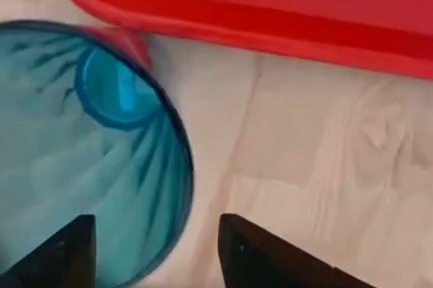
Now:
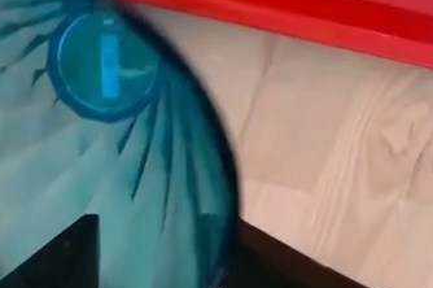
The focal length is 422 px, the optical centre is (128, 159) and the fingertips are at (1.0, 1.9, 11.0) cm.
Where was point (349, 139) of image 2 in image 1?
[334, 137]
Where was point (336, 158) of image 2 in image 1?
[324, 155]
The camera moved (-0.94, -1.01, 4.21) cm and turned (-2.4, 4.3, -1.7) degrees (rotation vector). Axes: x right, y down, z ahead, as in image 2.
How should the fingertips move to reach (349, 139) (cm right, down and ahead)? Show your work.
Same point in image 1: (334, 137)
Lens distortion: small
Corrected for the turn = (334, 137) rotated by (2.4, -4.3, 1.7) degrees = (297, 126)
Disparity in x = 297 - 349 = -52 px
Pixels from centre = 297 - 128 = 169 px
Depth = (focal length · move right - pixels from centre · move ahead) / disparity = (422 · (-0.94) - 169 · 4.21) / (-52) = (-396.68 - 711.49) / (-52) = -1108.17 / (-52) = 21.3 cm
Right of the camera = (x - centre x) · depth / focal length = (349 - 128) · 21.3 / 422 = 11.2 cm
Down from the camera = (y - centre y) · depth / focal length = (139 - 159) · 21.3 / 422 = -1.0 cm
From the fingertips = (right, down, depth) - fingertips = (11.2, -1.0, 21.3) - (1.0, 1.9, 11.0) = (10.2, -2.9, 10.3) cm
Between the fingers? no
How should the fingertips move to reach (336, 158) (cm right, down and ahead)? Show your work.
Same point in image 1: (324, 155)
Lens distortion: small
Corrected for the turn = (324, 155) rotated by (2.4, -4.3, 1.7) degrees = (287, 143)
Disparity in x = 287 - 336 = -49 px
Pixels from centre = 287 - 128 = 159 px
Depth = (focal length · move right - pixels from centre · move ahead) / disparity = (422 · (-0.94) - 159 · 4.21) / (-49) = (-396.68 - 669.39) / (-49) = -1066.07 / (-49) = 21.8 cm
Right of the camera ≈ 10.9 cm
Down from the camera ≈ 0.0 cm
From the fingertips = (right, down, depth) - fingertips = (10.9, 0.0, 21.8) - (1.0, 1.9, 11.0) = (9.9, -1.9, 10.8) cm
Between the fingers? no
